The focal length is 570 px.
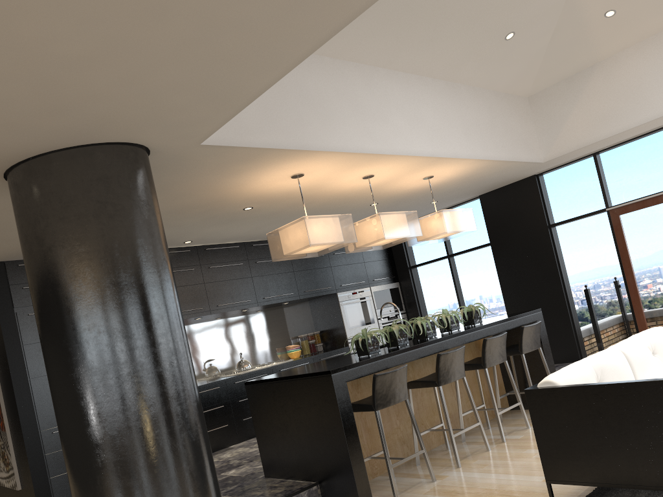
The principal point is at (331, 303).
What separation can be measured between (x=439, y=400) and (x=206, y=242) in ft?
11.3

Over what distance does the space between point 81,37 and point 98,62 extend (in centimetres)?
21

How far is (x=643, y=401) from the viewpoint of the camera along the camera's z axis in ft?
9.69

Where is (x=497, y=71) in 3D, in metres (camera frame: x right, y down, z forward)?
(1.76, -2.46, 6.05)

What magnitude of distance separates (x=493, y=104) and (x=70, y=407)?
528 cm

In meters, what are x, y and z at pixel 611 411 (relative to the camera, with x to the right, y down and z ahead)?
(1.51, 0.58, 3.08)

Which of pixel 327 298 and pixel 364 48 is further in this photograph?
pixel 327 298

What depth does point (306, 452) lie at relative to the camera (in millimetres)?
4476

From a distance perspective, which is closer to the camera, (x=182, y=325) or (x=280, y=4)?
(x=280, y=4)

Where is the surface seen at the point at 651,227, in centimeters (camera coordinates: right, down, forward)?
(369, -87, 659)

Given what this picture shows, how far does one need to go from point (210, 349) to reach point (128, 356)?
14.7 feet

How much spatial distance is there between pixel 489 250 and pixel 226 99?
5.85m

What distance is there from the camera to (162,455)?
3310 mm

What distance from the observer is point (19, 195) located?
3.43 m

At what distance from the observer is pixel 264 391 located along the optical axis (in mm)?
4793

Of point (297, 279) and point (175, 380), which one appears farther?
point (297, 279)

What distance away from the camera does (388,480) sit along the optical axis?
15.9ft

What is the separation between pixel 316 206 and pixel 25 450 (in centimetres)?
388

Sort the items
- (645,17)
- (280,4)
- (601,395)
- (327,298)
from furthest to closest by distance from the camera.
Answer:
(327,298)
(645,17)
(601,395)
(280,4)

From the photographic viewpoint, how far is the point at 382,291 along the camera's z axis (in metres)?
9.19

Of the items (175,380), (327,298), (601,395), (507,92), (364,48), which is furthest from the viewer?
(327,298)

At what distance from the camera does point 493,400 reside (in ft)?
17.2

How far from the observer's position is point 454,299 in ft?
29.0
